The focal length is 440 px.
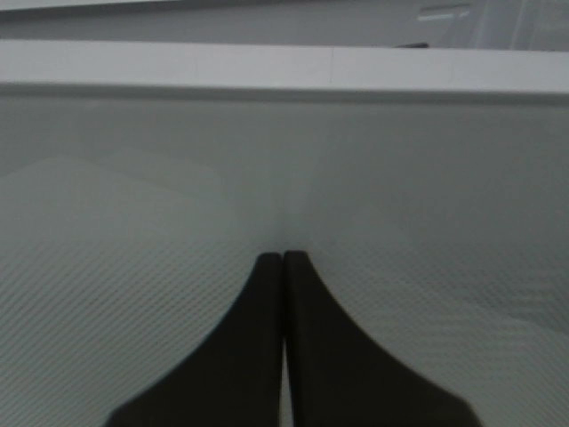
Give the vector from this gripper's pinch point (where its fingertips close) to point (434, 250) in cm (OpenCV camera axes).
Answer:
(4.4, -1.5, 0.8)

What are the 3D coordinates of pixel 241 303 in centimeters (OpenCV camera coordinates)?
(-0.9, 2.3, 9.1)

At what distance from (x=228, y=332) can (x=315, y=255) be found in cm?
5.2

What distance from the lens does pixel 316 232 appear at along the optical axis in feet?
0.408

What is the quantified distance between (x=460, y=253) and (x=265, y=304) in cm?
6.8

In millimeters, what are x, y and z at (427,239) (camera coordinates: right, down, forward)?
(42, 13, 127)

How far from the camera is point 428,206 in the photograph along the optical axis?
0.122m

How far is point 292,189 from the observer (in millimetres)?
117

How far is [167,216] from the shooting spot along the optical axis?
0.389ft

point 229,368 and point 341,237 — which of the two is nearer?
point 229,368

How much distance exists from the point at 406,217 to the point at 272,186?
0.039 meters

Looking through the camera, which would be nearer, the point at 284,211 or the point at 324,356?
the point at 324,356

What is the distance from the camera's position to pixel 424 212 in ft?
0.403

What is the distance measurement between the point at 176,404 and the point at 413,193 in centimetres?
8.5

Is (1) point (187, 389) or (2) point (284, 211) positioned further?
(2) point (284, 211)

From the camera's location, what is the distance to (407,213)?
123 mm

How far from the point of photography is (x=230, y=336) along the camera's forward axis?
7.9 centimetres

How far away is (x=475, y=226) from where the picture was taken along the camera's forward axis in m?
0.125

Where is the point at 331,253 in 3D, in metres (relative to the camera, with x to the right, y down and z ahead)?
(0.014, 0.017, 0.128)

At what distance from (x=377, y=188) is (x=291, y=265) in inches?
1.27

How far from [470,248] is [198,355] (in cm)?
8.9

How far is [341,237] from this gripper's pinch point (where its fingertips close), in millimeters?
26

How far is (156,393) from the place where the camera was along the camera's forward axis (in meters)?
0.062
